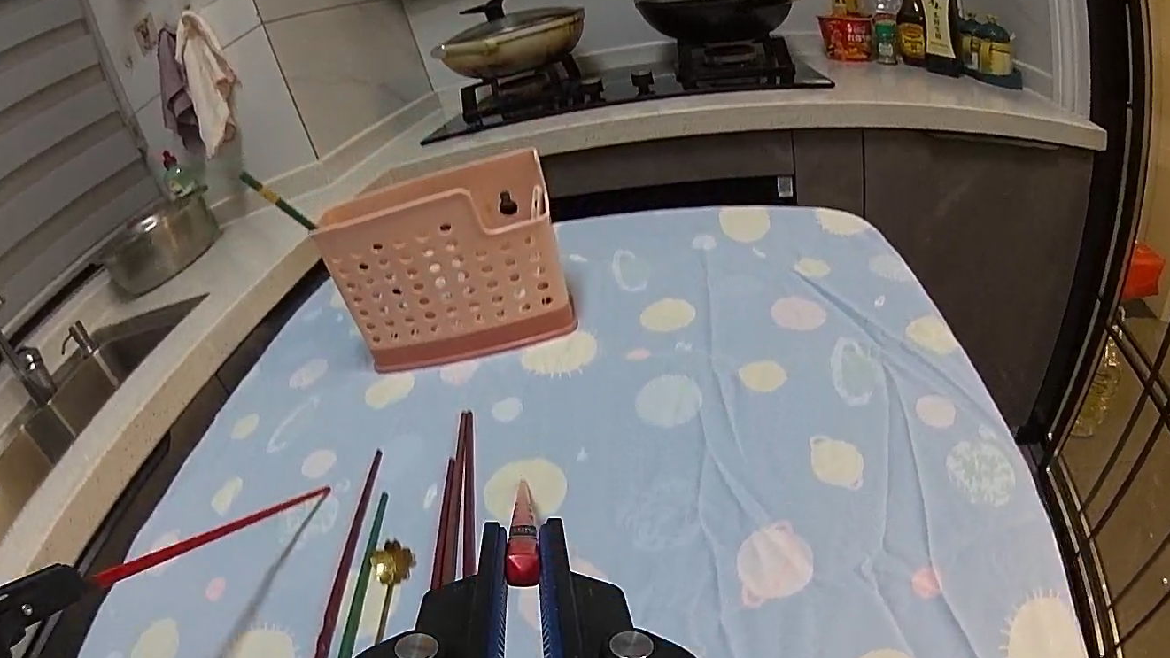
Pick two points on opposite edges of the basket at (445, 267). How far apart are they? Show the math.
True size ≈ 15.8 cm
Edge pixels: (421, 178), (469, 358)
Size in pixels = sqrt((469 - 421)^2 + (358 - 178)^2) = 186 px
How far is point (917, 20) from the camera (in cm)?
69.8
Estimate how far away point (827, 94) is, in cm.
66.0
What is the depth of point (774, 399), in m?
0.335
